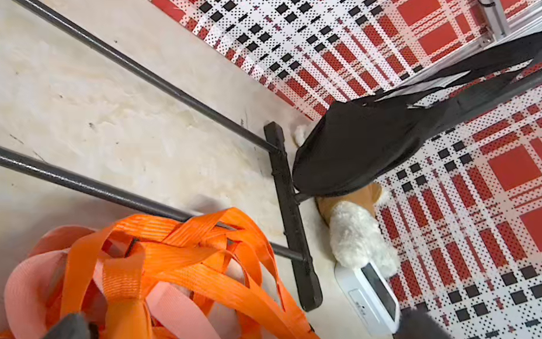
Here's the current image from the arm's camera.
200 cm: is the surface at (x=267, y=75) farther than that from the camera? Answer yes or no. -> no
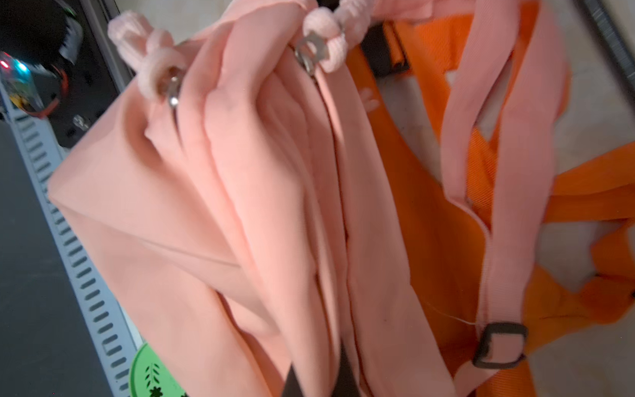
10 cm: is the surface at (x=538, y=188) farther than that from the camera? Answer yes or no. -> yes
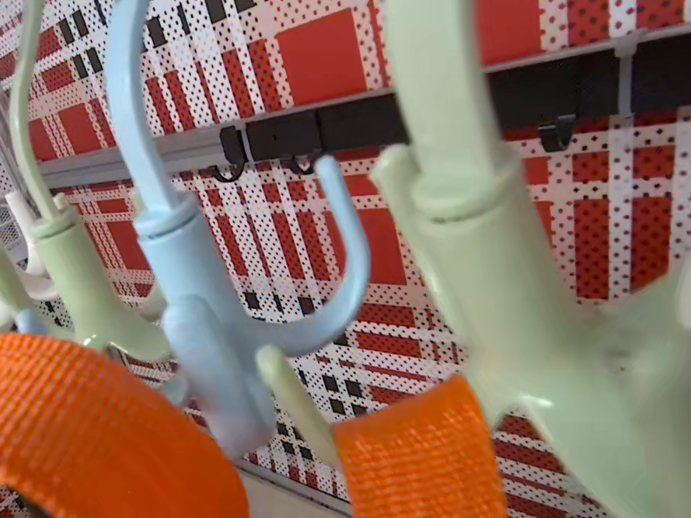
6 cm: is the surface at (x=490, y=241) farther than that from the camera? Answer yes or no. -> yes
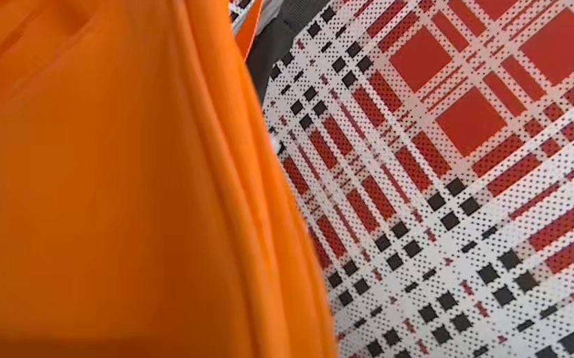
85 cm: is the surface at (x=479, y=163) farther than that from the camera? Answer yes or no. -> no
